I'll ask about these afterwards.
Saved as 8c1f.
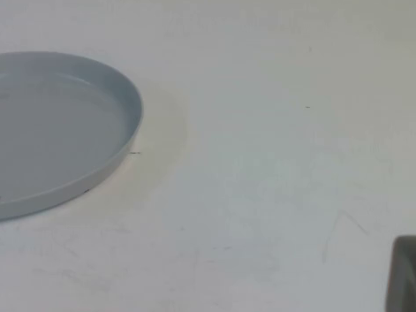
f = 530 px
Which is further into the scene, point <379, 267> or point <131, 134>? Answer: Point <131, 134>
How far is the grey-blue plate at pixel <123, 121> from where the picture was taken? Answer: 39.6 cm
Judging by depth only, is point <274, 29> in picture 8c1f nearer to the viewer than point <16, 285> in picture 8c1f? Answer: No
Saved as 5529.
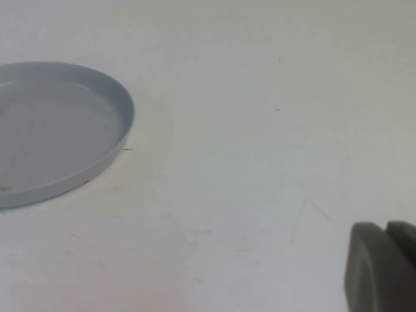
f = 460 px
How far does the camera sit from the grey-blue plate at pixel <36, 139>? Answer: 37.3 cm
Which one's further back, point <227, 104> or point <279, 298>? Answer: Point <227, 104>
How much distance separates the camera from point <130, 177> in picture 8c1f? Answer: 35.1 cm
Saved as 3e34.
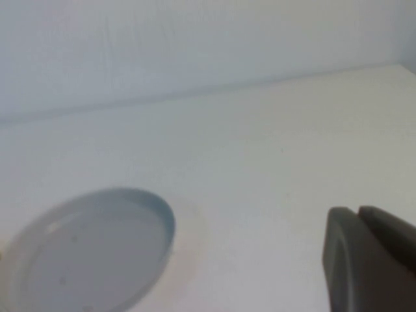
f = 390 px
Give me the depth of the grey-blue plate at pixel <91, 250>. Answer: 36.5 cm
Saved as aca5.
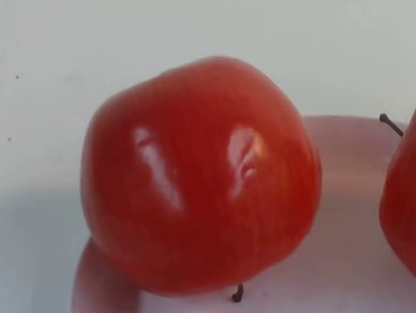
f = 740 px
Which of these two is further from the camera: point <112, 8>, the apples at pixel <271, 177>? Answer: Point <112, 8>
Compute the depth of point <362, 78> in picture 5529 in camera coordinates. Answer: 47.3 cm
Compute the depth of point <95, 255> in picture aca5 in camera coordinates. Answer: 27.4 cm
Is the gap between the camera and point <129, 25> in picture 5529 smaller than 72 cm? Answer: Yes
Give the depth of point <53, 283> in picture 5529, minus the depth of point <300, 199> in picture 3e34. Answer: -12.8 cm
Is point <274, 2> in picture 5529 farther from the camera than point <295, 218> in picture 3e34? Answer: Yes
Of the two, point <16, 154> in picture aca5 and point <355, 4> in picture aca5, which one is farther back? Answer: Point <355, 4> in picture aca5
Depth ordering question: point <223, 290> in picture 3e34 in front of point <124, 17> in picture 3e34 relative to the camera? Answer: Yes
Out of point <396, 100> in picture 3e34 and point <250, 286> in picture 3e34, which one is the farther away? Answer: Point <396, 100> in picture 3e34
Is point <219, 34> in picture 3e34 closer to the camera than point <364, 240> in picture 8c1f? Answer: No
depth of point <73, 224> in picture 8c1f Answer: 31.7 cm
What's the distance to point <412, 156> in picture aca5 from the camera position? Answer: 21.0 cm
